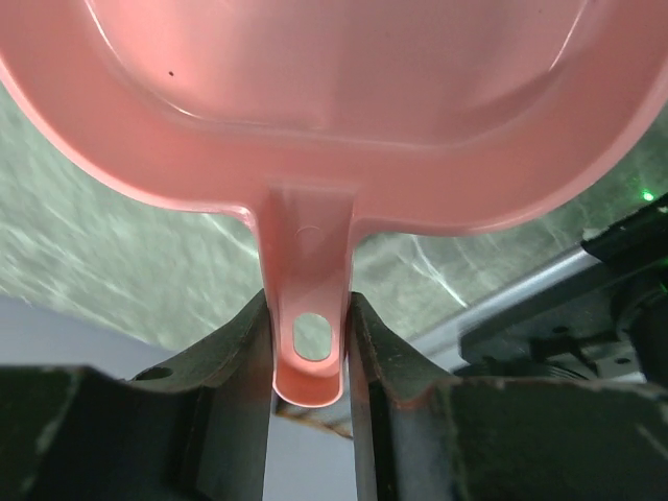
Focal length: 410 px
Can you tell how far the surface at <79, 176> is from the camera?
approximately 15.7 centimeters
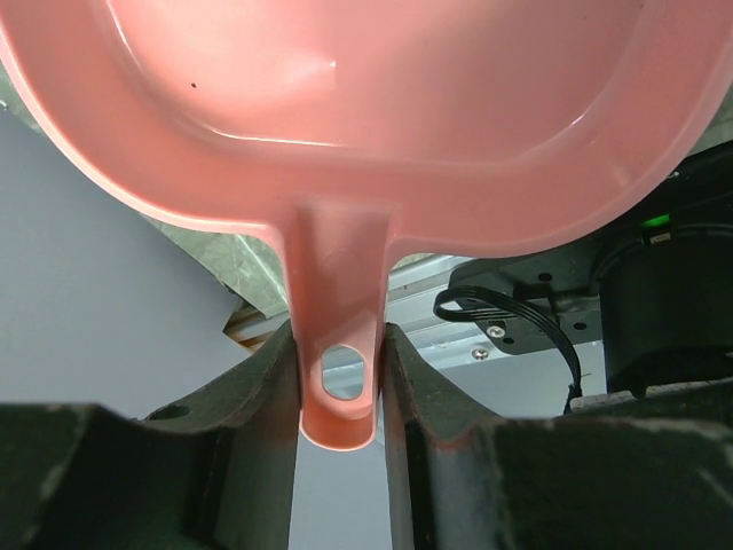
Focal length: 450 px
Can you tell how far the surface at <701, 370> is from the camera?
approximately 14.1 centimeters
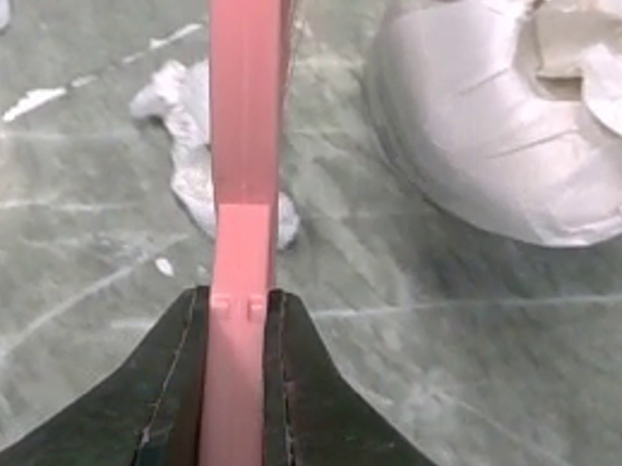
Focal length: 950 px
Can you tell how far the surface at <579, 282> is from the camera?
approximately 39.9 centimeters
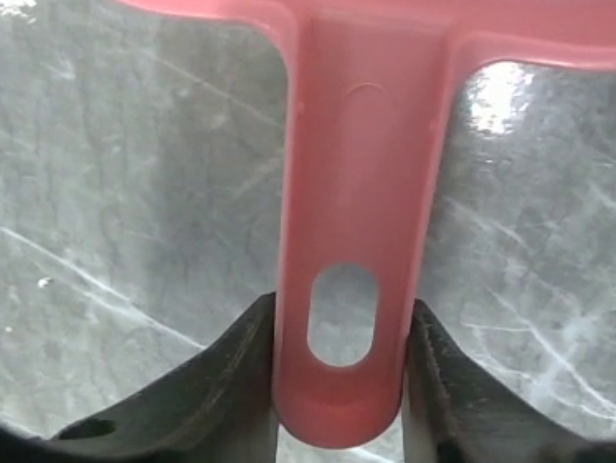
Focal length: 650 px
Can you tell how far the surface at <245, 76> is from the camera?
approximately 14.3 centimeters
